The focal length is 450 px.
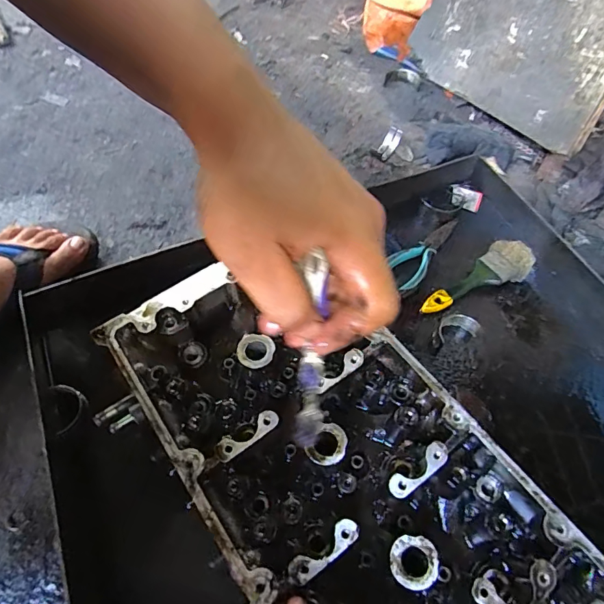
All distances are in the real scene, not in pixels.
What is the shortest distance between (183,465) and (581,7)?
807 mm

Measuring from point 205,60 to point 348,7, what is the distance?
110.9 cm

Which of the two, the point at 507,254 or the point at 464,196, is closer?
the point at 507,254

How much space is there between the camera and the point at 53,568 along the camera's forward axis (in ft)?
1.394

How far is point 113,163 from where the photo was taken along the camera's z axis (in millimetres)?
746

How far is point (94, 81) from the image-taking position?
2.824ft

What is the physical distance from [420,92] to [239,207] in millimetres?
847

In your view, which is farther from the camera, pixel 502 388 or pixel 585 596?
pixel 502 388

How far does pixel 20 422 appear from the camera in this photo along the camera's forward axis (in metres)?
0.503

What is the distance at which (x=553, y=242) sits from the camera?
0.650 metres

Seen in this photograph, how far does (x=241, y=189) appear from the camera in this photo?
0.201 m

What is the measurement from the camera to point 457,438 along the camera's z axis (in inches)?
14.72

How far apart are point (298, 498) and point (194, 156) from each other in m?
0.594

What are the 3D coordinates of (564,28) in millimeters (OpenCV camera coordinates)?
(398, -415, 685)

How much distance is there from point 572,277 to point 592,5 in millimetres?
387

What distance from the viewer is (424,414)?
406 millimetres

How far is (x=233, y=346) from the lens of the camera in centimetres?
47.8

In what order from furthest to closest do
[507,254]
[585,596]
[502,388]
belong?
[507,254] → [502,388] → [585,596]

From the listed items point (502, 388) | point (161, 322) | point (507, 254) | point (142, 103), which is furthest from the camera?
point (142, 103)

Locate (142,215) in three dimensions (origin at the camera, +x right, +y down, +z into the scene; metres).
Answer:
(-0.240, -0.131, 0.682)

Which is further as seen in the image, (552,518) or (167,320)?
(167,320)

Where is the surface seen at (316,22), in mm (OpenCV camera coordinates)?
(33, -664, 1076)

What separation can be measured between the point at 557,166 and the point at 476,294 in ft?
1.050
